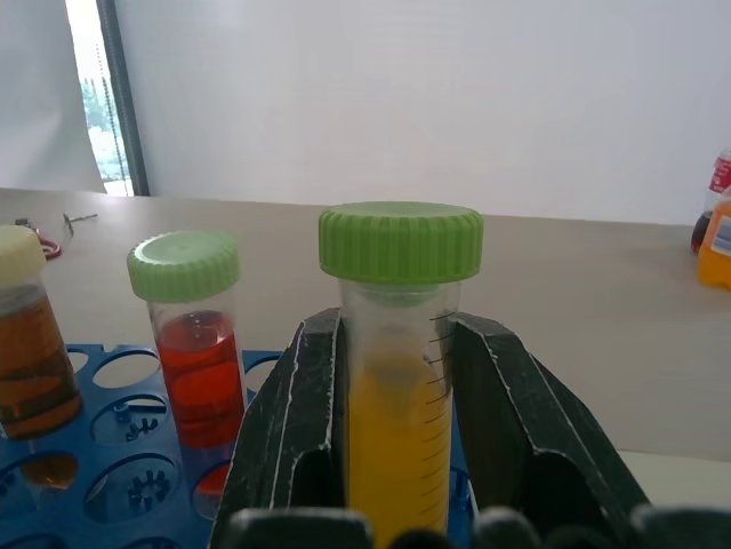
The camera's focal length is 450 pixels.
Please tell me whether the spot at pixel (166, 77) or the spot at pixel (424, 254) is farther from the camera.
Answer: the spot at pixel (166, 77)
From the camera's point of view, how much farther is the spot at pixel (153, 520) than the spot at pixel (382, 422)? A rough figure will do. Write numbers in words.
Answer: four centimetres
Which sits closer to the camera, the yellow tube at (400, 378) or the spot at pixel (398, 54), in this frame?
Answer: the yellow tube at (400, 378)
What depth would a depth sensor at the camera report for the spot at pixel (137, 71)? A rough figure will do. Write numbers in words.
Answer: eighty-six centimetres
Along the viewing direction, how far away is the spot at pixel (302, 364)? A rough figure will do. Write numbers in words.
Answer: seven centimetres
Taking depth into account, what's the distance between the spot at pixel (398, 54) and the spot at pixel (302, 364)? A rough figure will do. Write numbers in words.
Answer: eighty-two centimetres
